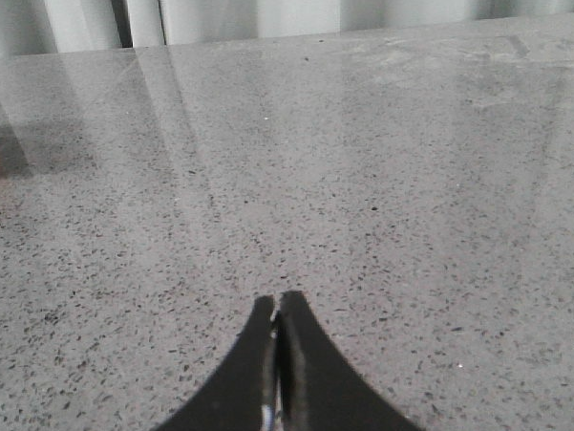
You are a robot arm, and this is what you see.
(1) Please determine how far apart the point at column 135, row 351 and the point at column 187, row 5 are. (in cm)
Solution: 51.6 cm
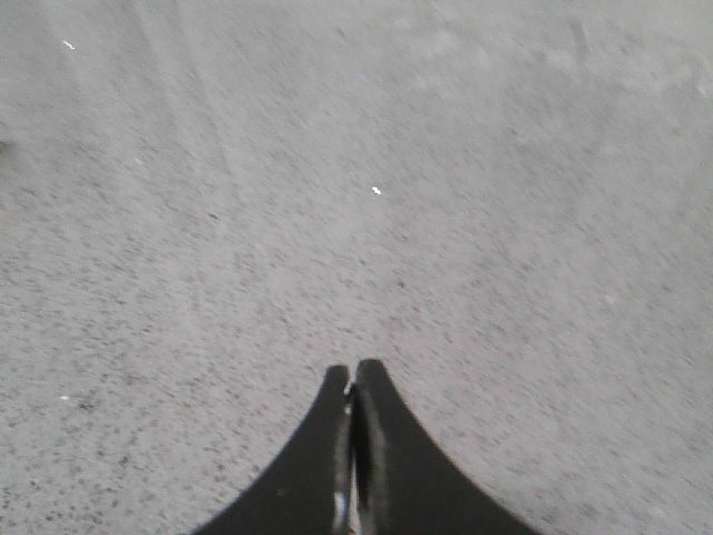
(2) Please determine how far apart the point at column 222, row 466 and the point at column 457, row 88 are. (in cm)
Solution: 35.0 cm
